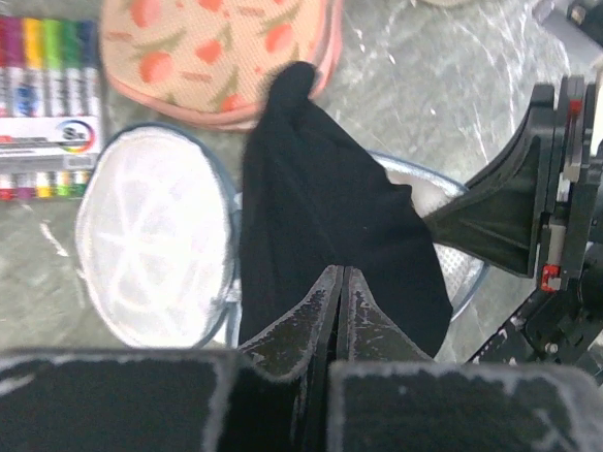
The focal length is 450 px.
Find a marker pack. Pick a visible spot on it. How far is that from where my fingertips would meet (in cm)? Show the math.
Where the fingertips would meet: at (345, 276), depth ≈ 14.9 cm
Marker pack: at (20, 71), depth ≈ 33.1 cm
Ahead = object depth − fingertip depth = 33.1 − 14.9 = 18.2 cm
Right of the fingertips ≈ -25.2 cm
Down from the fingertips ≈ -13.2 cm
Straight-line distance = √(ahead² + right² + down²) = √(18.2² + (-25.2)² + (-13.2)²) = 33.8 cm
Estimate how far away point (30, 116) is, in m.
0.328
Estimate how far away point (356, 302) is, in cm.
10.8
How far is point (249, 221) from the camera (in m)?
0.269
